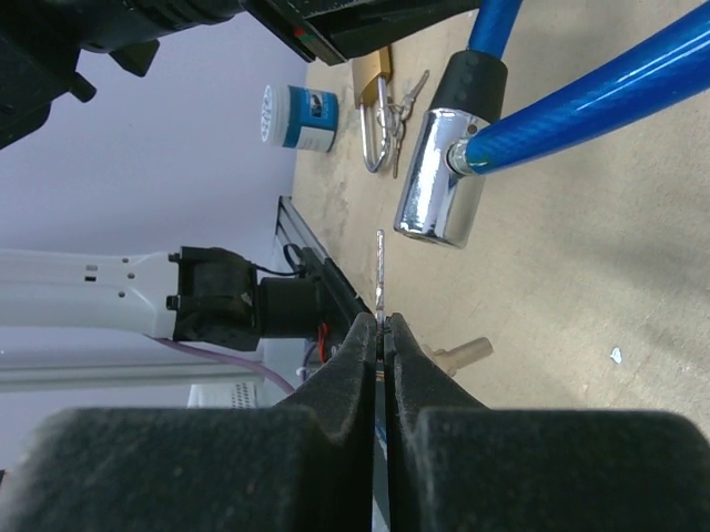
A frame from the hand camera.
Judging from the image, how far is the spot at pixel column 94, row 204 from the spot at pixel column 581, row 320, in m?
0.668 meters
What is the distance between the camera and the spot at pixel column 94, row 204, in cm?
67.7 centimeters
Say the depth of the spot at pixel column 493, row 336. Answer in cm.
24.7 centimeters
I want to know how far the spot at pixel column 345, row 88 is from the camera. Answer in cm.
49.2 centimeters
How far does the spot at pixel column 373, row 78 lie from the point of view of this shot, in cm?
38.2 centimeters
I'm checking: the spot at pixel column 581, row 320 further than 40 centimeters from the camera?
No
